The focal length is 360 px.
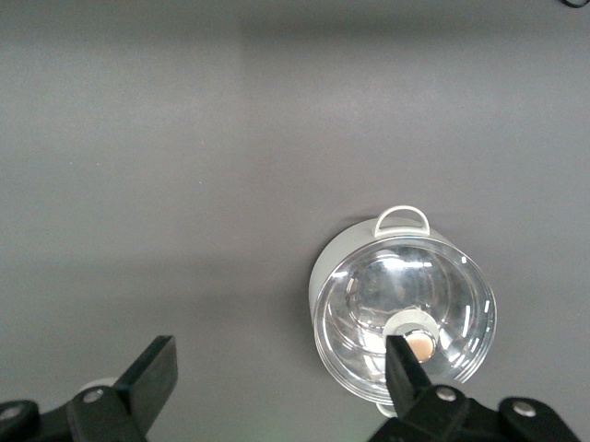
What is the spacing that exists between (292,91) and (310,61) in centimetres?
5.1

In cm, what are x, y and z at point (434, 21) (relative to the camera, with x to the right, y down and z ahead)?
(20.2, -29.6, 52.0)

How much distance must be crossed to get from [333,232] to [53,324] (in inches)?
20.01

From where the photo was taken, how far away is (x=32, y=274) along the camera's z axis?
59.6cm

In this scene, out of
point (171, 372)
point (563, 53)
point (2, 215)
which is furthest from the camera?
point (2, 215)

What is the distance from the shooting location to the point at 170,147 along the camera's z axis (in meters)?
0.556

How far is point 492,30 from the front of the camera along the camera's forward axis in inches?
20.56

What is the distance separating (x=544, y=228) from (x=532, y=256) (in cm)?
4.9

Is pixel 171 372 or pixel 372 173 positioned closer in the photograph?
pixel 171 372

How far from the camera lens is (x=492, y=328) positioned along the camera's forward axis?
0.498m

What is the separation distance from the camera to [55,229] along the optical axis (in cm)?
58.1

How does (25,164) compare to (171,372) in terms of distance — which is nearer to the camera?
(171,372)

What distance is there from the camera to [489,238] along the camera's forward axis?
0.583m

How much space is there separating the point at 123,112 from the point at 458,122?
0.516m

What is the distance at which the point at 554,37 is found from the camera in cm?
52.4

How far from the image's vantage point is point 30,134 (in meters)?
0.553

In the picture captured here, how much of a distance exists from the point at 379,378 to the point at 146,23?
2.044ft

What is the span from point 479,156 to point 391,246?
0.232m

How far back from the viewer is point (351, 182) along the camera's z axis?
567 millimetres

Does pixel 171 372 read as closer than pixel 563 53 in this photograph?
Yes

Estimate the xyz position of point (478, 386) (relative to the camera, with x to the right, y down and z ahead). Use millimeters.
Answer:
(326, 294, 634)

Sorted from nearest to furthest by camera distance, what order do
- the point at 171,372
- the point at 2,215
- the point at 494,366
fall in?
the point at 171,372 < the point at 2,215 < the point at 494,366

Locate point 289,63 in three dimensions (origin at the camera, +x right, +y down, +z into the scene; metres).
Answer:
(-0.011, -0.238, 0.532)
